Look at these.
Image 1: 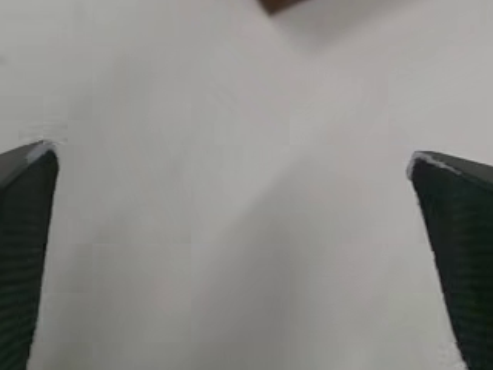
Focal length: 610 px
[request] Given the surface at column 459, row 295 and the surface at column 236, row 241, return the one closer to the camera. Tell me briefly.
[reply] The surface at column 459, row 295, I think.
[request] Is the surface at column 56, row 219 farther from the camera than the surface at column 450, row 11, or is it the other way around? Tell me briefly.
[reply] That's the surface at column 450, row 11.
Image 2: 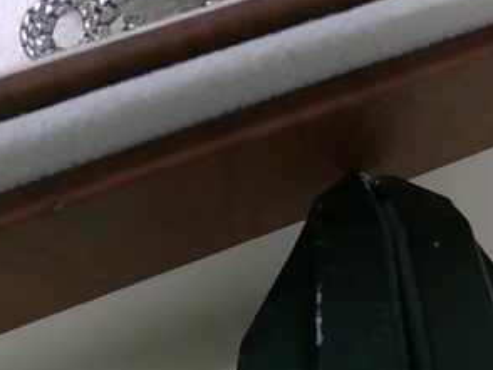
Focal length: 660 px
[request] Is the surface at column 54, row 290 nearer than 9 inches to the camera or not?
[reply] yes
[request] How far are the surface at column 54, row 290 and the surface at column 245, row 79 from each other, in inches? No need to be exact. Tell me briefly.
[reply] 2 inches or so.
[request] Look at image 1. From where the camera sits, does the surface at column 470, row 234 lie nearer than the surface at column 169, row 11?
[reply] yes
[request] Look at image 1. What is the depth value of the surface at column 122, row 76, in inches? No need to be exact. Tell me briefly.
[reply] About 5 inches from the camera.
